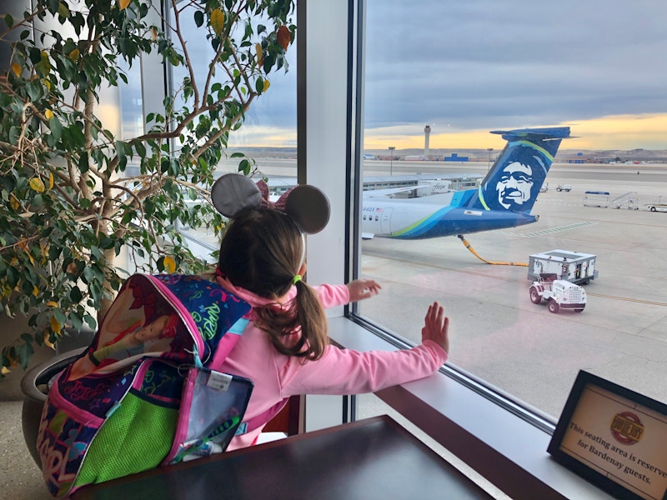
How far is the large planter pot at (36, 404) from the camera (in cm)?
163.4
